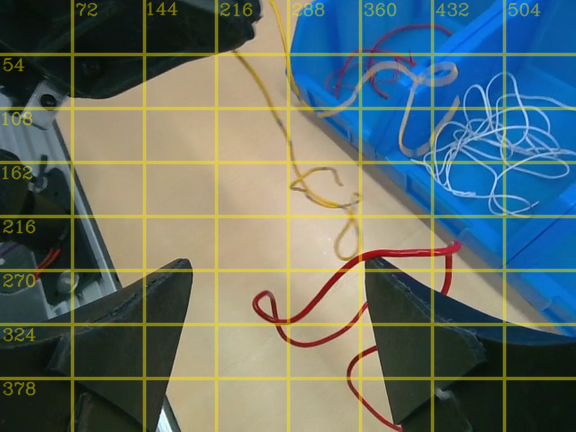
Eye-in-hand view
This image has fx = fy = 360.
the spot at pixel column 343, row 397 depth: 32.1 centimeters
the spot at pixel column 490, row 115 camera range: 37.6 centimeters
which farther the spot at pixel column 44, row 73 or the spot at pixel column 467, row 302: the spot at pixel column 467, row 302
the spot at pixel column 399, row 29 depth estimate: 45.6 centimeters
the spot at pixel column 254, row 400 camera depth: 33.7 centimeters
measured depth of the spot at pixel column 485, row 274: 33.2 centimeters
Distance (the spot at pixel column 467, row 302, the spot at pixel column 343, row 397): 14.4 centimeters
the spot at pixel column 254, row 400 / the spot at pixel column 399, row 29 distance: 46.9 centimeters
